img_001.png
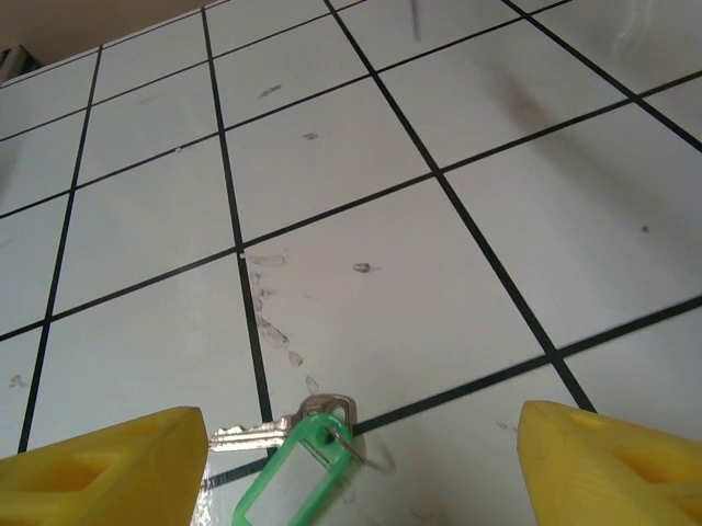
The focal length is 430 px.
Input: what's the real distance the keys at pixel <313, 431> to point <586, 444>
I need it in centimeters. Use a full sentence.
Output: Measured point to point, the keys at pixel <313, 431> and point <586, 444> are 9.4 centimeters apart.
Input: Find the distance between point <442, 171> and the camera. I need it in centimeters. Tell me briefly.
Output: The range from the camera to point <442, 171> is 20.5 centimeters.
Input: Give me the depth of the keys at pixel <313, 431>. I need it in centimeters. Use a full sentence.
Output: The scene depth at the keys at pixel <313, 431> is 14.4 centimeters.
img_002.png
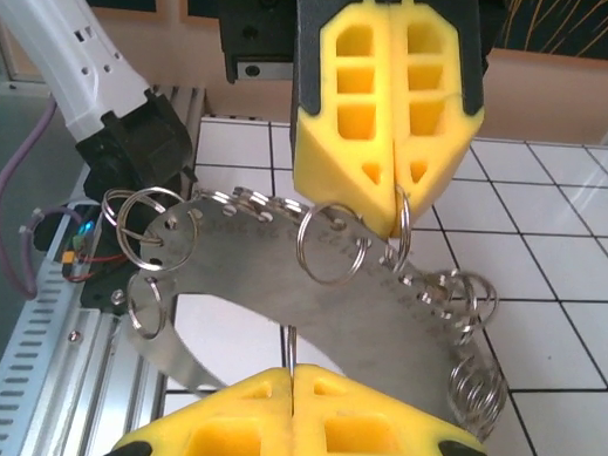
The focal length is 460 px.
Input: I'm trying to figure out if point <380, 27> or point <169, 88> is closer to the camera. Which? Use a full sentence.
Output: Between point <169, 88> and point <380, 27>, the nearer to the camera turns out to be point <380, 27>.
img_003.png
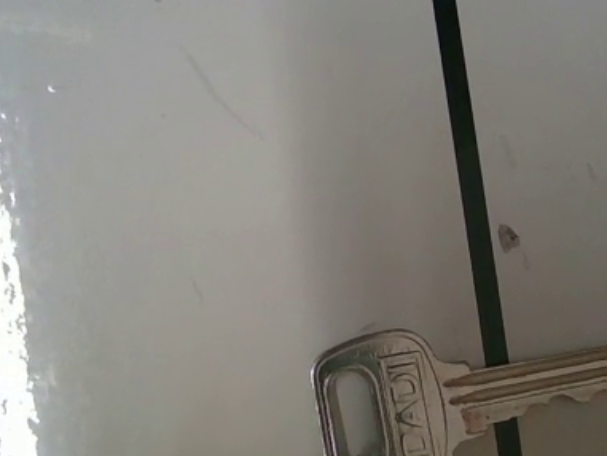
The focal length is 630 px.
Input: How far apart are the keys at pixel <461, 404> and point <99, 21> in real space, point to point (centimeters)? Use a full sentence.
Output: Measured in 3D, the distance from the keys at pixel <461, 404> to point <99, 21> is 8.1 centimeters.
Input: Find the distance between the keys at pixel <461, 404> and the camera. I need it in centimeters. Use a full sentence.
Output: The camera is separated from the keys at pixel <461, 404> by 9.6 centimeters.
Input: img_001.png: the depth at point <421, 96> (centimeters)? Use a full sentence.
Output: The estimated depth of point <421, 96> from the camera is 24.1 centimeters.
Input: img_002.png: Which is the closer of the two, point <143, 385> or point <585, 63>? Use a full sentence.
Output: Of point <143, 385> and point <585, 63>, the lower depth value goes to point <143, 385>.
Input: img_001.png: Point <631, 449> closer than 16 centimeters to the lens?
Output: yep
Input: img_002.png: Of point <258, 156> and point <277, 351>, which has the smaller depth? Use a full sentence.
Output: Between point <258, 156> and point <277, 351>, the one closer to the camera is point <277, 351>.
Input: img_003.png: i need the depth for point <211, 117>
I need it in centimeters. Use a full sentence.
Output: From the look of it, point <211, 117> is 9.8 centimeters from the camera.
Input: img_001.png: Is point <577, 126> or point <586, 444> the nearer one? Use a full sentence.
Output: Of point <577, 126> and point <586, 444>, the lower depth value goes to point <586, 444>.
